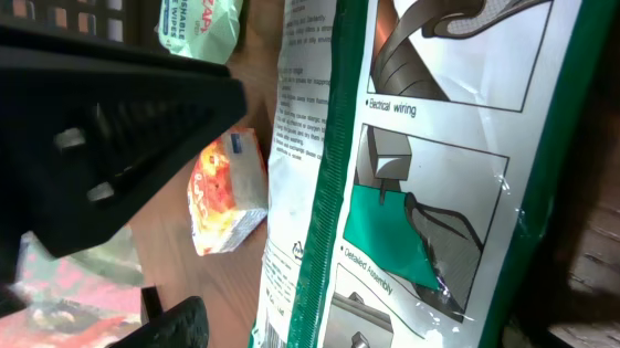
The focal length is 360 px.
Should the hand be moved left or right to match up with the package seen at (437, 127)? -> right
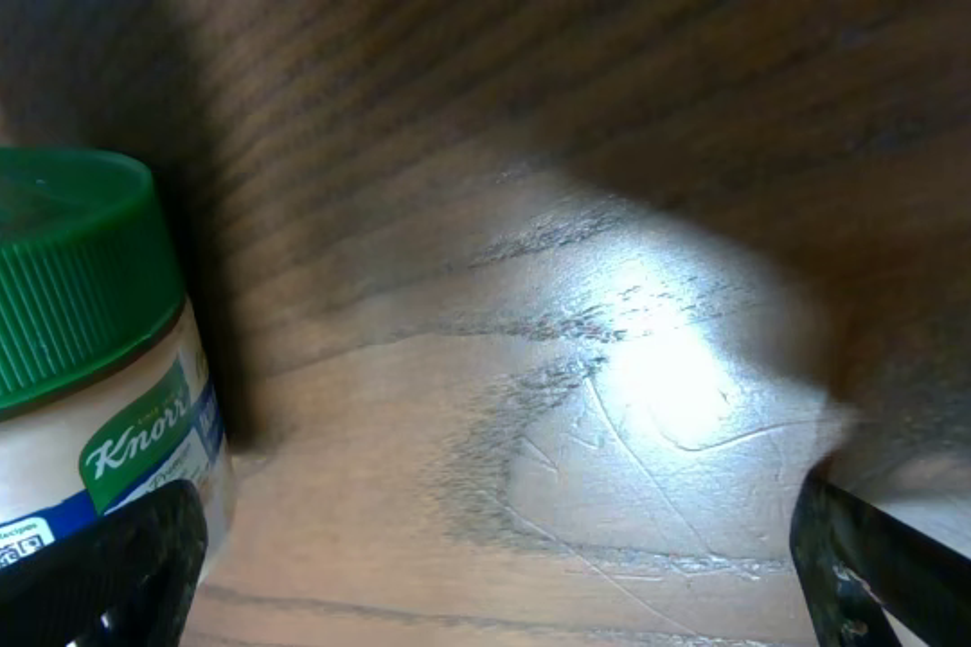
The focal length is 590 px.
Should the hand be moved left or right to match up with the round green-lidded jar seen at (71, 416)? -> left
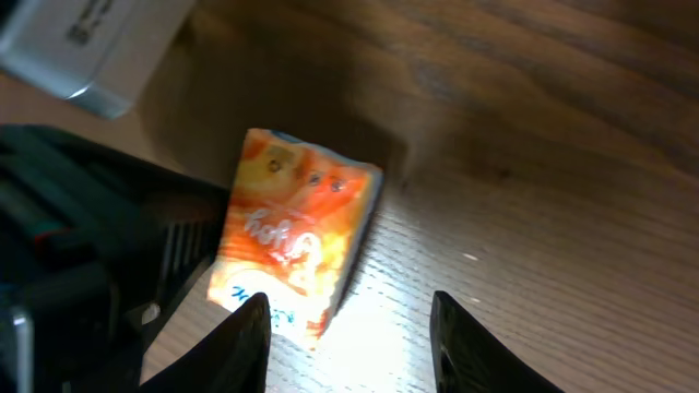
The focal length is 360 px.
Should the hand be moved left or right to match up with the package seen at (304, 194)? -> left
